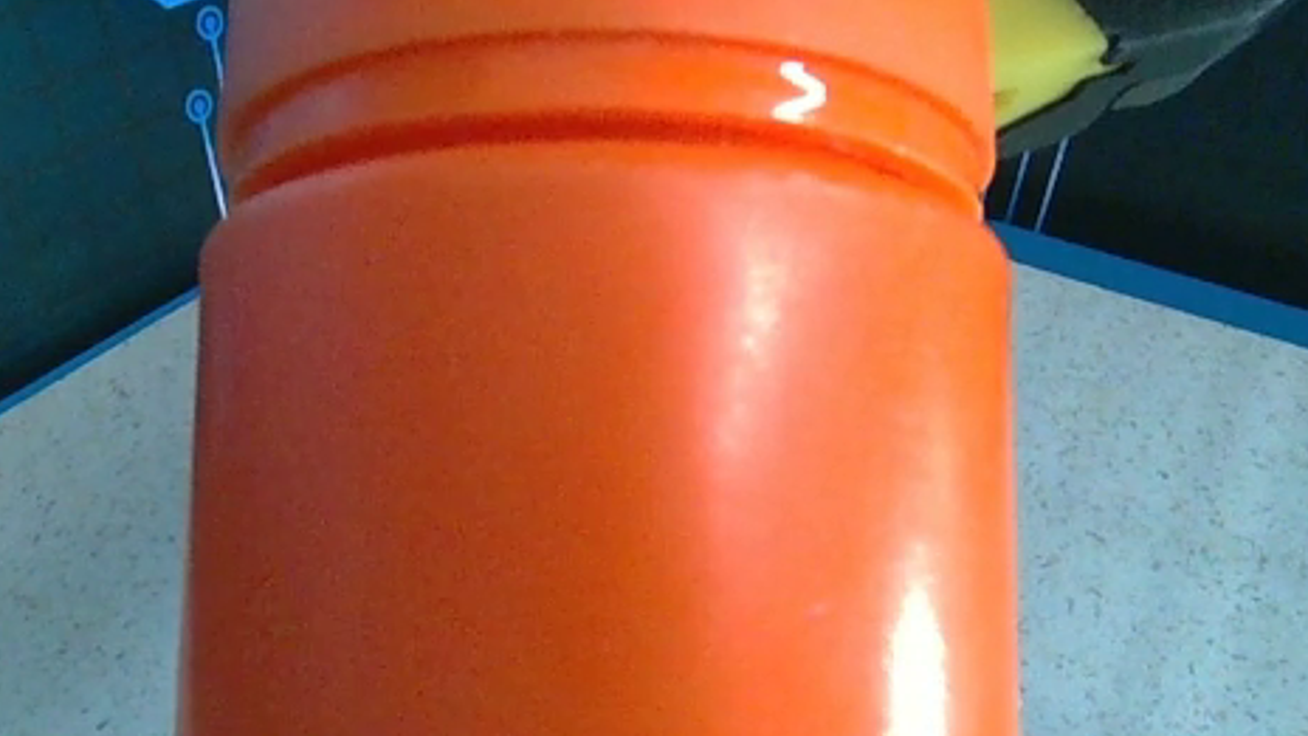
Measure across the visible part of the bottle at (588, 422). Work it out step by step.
True span ≈ 4.6 cm
Edge pixels: (195, 422), (1010, 422)
Span in pixels = 1010 - 195 = 815 px
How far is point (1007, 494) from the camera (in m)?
0.062
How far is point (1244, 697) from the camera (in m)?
0.390
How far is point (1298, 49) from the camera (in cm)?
54.0
